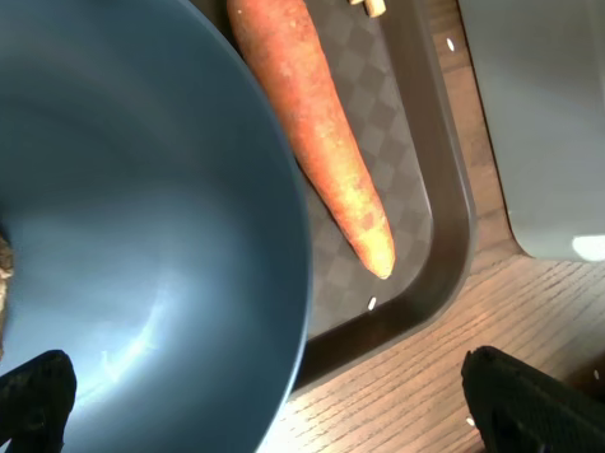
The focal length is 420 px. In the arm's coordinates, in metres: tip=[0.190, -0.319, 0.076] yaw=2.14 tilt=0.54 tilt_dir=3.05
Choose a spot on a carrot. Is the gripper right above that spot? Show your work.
Carrot: pixel (271, 22)
Going straight down, the gripper lands at: (207, 306)
Offset right in the picture ≈ 0.019 m
Offset up in the picture ≈ 0.104 m
Picture right, in the arm's axes = (cos(yaw), sin(yaw)) = (cos(2.14), sin(2.14)) = (-0.539, 0.842)
Picture up, in the arm's axes = (-sin(yaw), cos(yaw)) = (-0.842, -0.539)
Move = offset right · picture right + offset up · picture up = 0.019 · (-0.539, 0.842) + 0.104 · (-0.842, -0.539) = (-0.098, -0.040) m
Goal = tip + move = (0.190, -0.319) + (-0.098, -0.040) = (0.092, -0.359) m
Length of the move = √((-0.098)² + (-0.040)²) = 0.106 m
Lined up (within 0.02 m)? 0.106 ≥ 0.02, so no
